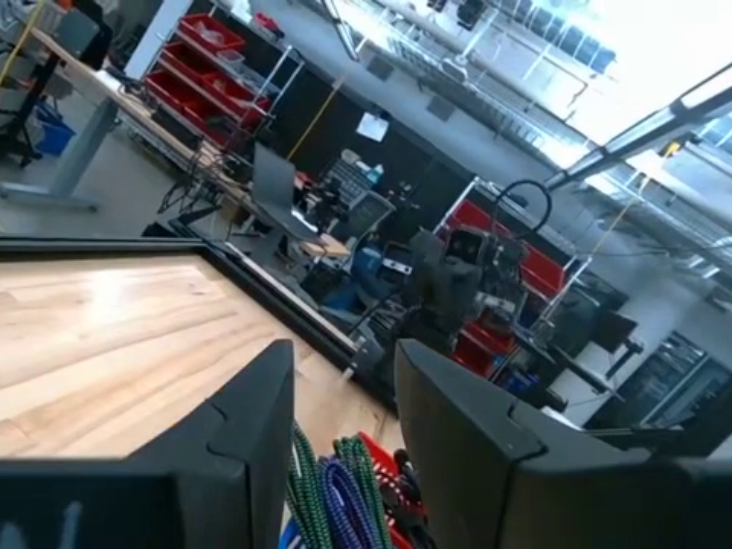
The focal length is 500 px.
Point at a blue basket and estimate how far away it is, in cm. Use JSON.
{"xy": [60, 134], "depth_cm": 334.7}
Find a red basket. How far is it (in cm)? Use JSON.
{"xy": [209, 46], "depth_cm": 449.9}
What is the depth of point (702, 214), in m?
3.899
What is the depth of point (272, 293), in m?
0.860
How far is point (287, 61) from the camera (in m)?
4.602
